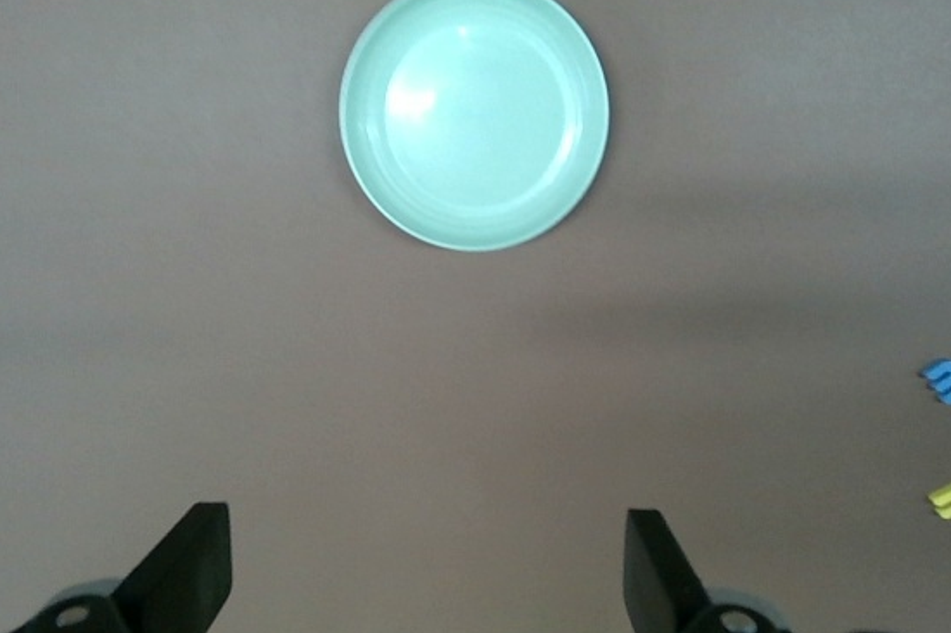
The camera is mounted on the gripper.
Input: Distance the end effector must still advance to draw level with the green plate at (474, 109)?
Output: Approximately 36.8 cm.
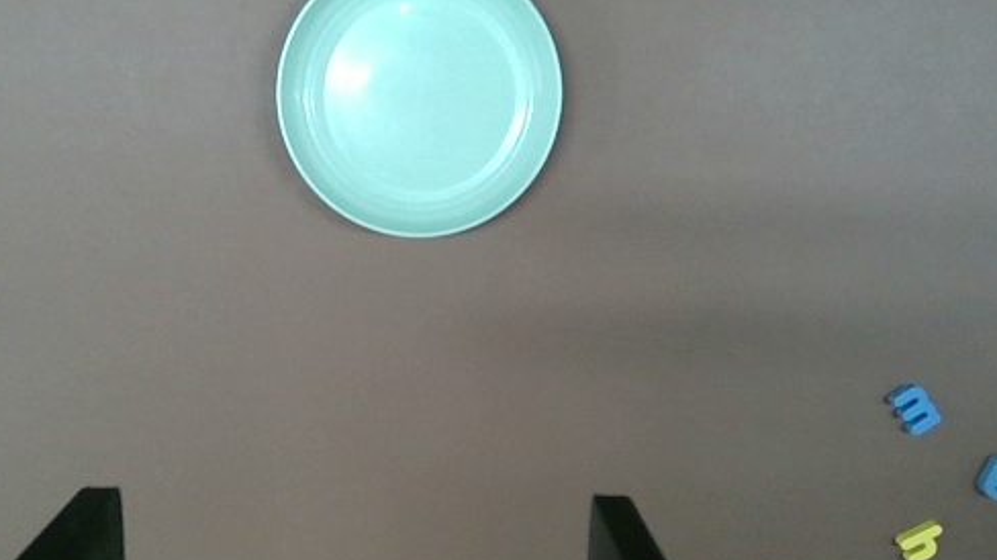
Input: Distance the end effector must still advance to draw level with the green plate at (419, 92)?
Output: Approximately 42.2 cm.
